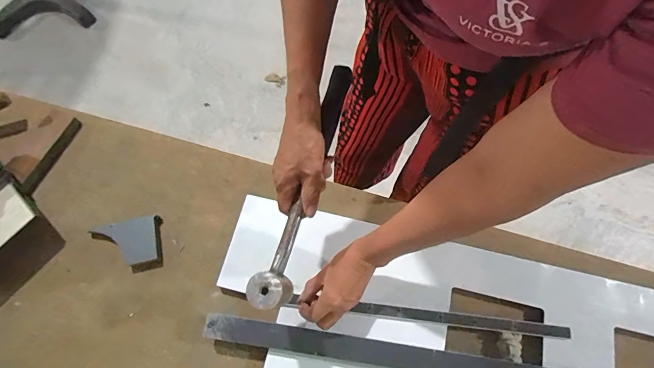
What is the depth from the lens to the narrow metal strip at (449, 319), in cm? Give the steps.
Edges: (355, 306), (571, 333)
True size across the view ≈ 31.1 cm
Size in pixels = sqrt((571 - 355)^2 + (333 - 306)^2) = 218 px
Focal length ≈ 370 px
Depth = focal length * true size / size in pixels = 370 * 31.1 / 218 = 52.8 cm
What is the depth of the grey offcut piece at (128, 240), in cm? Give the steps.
Edges: (90, 234), (162, 219)
True size across the view ≈ 11.1 cm
Size in pixels = sqrt((162 - 90)^2 + (234 - 219)^2) = 74 px
Depth = focal length * true size / size in pixels = 370 * 11.1 / 74 = 55.5 cm
